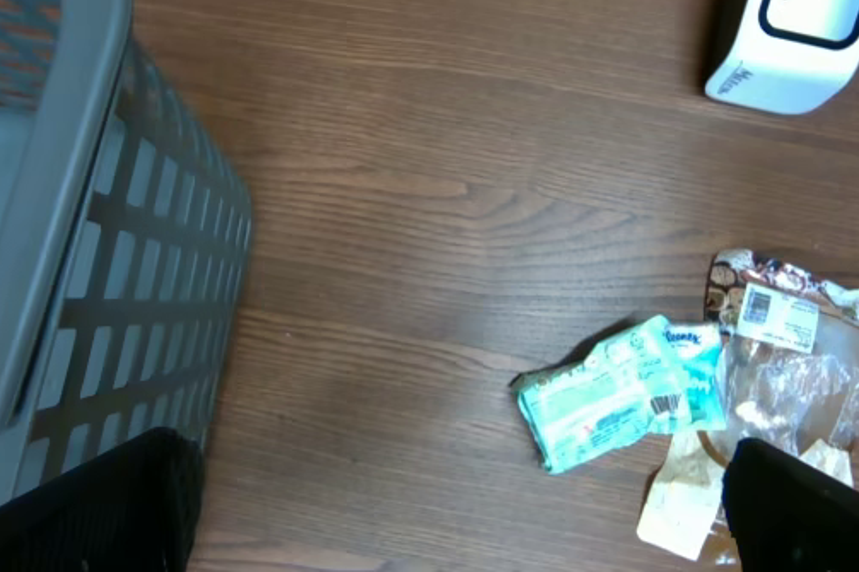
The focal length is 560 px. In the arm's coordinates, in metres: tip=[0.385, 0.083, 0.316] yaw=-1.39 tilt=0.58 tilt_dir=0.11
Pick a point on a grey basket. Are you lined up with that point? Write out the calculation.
Grey basket: at (82, 202)
Going straight down, the gripper lands at: (435, 362)
Error right in the picture ≈ -0.105 m
Error up in the picture ≈ 0.058 m
Picture right, in the arm's axes = (cos(yaw), sin(yaw)) = (cos(-1.39), sin(-1.39)) = (0.180, -0.984)
Picture up, in the arm's axes = (-sin(yaw), cos(yaw)) = (0.984, 0.180)
Move = error right * picture right + error up * picture up = -0.105 * (0.180, -0.984) + 0.058 * (0.984, 0.180) = (0.038, 0.114) m
Target = tip + move = (0.385, 0.083) + (0.038, 0.114) = (0.423, 0.197) m
Length of the move = sqrt(0.038^2 + 0.114^2) = 0.120 m
Lined up (within 0.02 m)? 0.120 >= 0.02, so no
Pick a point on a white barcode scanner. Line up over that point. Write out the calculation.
White barcode scanner: at (803, 0)
Going straight down, the gripper lands at: (435, 362)
Error right in the picture ≈ 0.245 m
Error up in the picture ≈ 0.250 m
Picture right, in the arm's axes = (cos(yaw), sin(yaw)) = (cos(-1.39), sin(-1.39)) = (0.180, -0.984)
Picture up, in the arm's axes = (-sin(yaw), cos(yaw)) = (0.984, 0.180)
Move = error right * picture right + error up * picture up = 0.245 * (0.180, -0.984) + 0.250 * (0.984, 0.180) = (0.290, -0.196) m
Target = tip + move = (0.385, 0.083) + (0.290, -0.196) = (0.675, -0.113) m
Length of the move = sqrt(0.290^2 + (-0.196)^2) = 0.350 m
Lined up before the move (within 0.02 m)? 0.350 >= 0.02, so no
